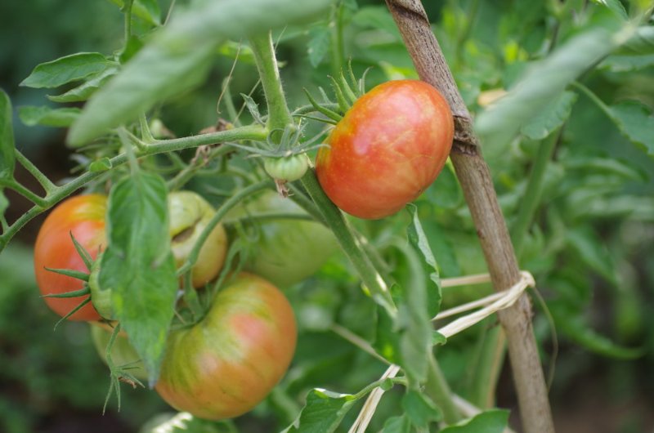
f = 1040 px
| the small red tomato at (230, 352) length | 7.7 centimeters |
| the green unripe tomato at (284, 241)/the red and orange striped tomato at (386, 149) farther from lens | the green unripe tomato |
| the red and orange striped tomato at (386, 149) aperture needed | 6.3 centimeters |
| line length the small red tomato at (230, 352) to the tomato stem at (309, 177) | 10.4 centimeters |
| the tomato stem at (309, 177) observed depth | 45.5 centimeters |
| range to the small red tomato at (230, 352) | 50.5 centimeters |
